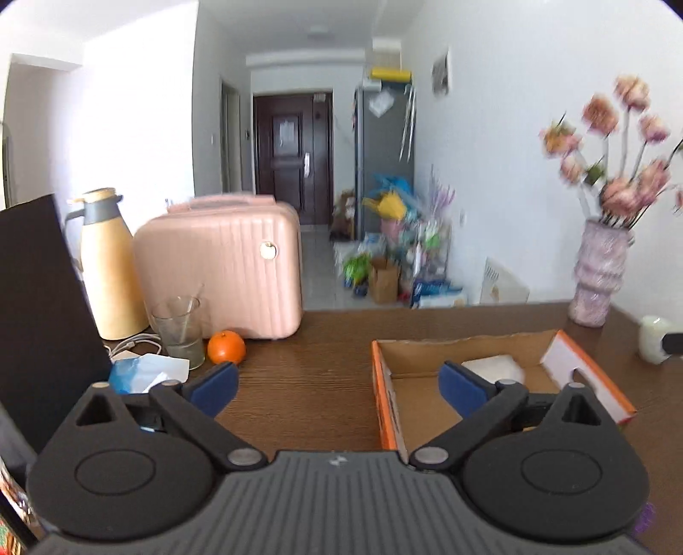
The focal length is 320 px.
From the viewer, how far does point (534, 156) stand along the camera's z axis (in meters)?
1.062

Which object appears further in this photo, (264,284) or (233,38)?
(233,38)

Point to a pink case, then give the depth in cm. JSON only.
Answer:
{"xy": [221, 273], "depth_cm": 49.9}

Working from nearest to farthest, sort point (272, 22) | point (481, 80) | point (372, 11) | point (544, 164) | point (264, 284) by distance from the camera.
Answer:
point (264, 284) → point (544, 164) → point (481, 80) → point (372, 11) → point (272, 22)

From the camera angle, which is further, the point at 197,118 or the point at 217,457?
the point at 197,118

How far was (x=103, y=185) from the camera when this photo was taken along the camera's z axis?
7.442 feet

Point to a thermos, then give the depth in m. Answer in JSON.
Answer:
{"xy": [112, 264], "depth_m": 0.498}

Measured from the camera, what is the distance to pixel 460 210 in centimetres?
188.9

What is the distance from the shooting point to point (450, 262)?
2.053 meters

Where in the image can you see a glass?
[179,326]

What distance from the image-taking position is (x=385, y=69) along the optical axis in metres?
2.656

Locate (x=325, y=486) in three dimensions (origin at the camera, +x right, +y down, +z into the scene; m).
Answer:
(-0.003, 0.037, 0.050)

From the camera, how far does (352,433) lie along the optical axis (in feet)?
1.211

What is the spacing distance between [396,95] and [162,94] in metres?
2.104

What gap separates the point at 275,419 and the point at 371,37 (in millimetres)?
4018

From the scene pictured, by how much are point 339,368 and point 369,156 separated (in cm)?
269.2

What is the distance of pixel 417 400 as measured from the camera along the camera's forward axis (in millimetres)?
419

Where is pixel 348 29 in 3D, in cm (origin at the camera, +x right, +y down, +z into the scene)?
(9.1, -286.9, 272.8)

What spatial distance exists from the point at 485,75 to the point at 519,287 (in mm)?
1123

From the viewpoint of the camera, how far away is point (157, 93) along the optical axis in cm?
202.5
